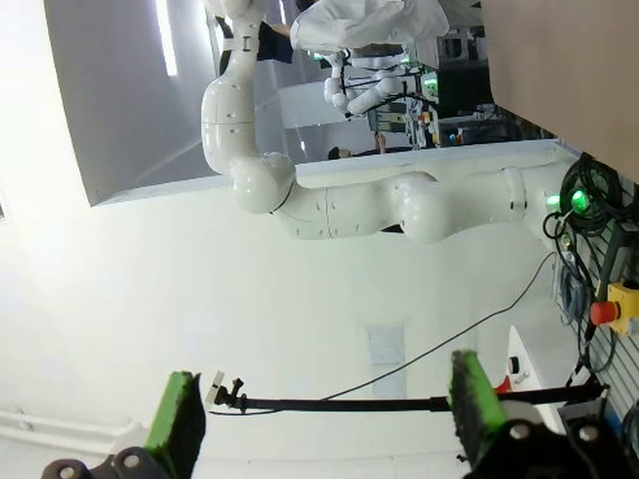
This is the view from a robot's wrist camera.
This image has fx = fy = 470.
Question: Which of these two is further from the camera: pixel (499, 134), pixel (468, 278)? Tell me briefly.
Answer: Looks like pixel (499, 134).

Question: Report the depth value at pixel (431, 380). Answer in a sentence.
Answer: I'd say 228 cm.

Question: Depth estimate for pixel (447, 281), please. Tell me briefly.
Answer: Depth: 205 cm.

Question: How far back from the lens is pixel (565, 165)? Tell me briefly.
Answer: Somewhere near 87 cm.

